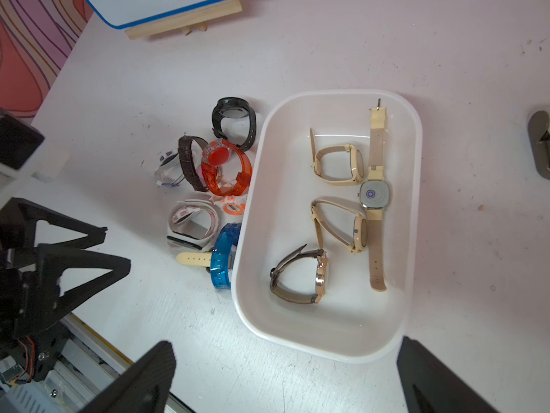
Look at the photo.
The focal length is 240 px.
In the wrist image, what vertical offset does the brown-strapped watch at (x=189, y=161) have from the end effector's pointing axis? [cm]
Just 1 centimeter up.
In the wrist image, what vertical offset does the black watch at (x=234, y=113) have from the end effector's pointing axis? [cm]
Just 5 centimeters up.
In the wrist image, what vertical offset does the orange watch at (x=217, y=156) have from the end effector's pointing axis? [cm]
Just 1 centimeter up.
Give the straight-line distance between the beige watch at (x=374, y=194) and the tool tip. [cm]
roughly 23 centimeters
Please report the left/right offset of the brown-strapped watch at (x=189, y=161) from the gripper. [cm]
13 centimeters left to line up with the brown-strapped watch at (x=189, y=161).
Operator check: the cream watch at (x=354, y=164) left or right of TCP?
right
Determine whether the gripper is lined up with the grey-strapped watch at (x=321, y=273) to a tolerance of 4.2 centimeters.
No
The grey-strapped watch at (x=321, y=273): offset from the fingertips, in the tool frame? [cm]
The fingertips will meet the grey-strapped watch at (x=321, y=273) after a gripper-frame move of 3 centimeters right, 8 centimeters down and 14 centimeters forward.
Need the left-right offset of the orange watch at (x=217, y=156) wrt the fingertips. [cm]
That's 10 centimeters left.
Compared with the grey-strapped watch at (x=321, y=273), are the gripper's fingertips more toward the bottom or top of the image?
The gripper's fingertips are closer to the bottom edge than the grey-strapped watch at (x=321, y=273).
